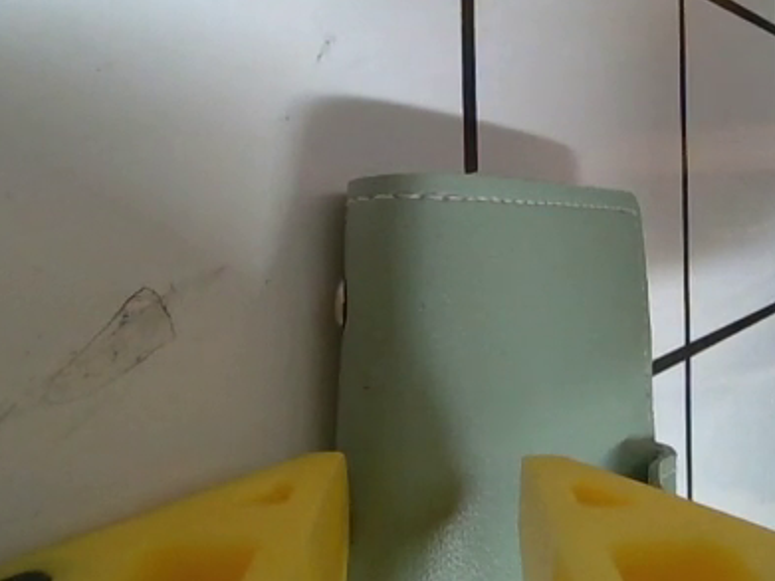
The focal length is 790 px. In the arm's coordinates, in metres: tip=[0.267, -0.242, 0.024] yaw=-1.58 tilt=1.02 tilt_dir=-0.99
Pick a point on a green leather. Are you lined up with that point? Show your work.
Green leather: pixel (498, 330)
Going straight down, the gripper lands at: (431, 489)
Gap right in the picture: about 0.012 m
Gap up in the picture: about 0.018 m
Picture right, in the arm's axes = (cos(yaw), sin(yaw)) = (cos(-1.58), sin(-1.58)) = (-0.009, -1.000)
Picture up, in the arm's axes = (-sin(yaw), cos(yaw)) = (1.000, -0.009)
Move = gap right * picture right + gap up * picture up = 0.012 * (-0.009, -1.000) + 0.018 * (1.000, -0.009) = (0.018, -0.012) m
Goal = tip + move = (0.267, -0.242) + (0.018, -0.012) = (0.285, -0.254) m
Distance to move = sqrt(0.018^2 + (-0.012)^2) = 0.022 m
Lined up (within 0.02 m)? 0.022 >= 0.02, so no
